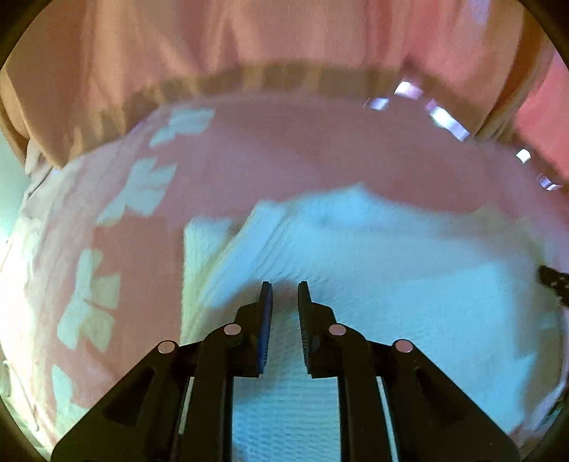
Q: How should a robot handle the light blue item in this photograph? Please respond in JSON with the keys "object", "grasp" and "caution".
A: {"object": "light blue fabric item", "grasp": "pinch a raised fold or an edge between the fingertips and lift slowly", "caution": "avoid also gripping the cloth beneath it"}
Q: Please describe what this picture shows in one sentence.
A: A gripper with two dark fingers is positioned over a light blue fabric item lying on a pinkish cloth with a pale floral pattern, with pink drapery in the background.
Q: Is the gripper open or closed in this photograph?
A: Slightly open
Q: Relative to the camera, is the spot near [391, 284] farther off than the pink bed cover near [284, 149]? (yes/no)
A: No.
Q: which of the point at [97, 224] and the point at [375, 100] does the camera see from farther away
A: The point at [375, 100].
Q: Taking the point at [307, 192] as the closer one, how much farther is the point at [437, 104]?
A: Approximately 3.8 in.
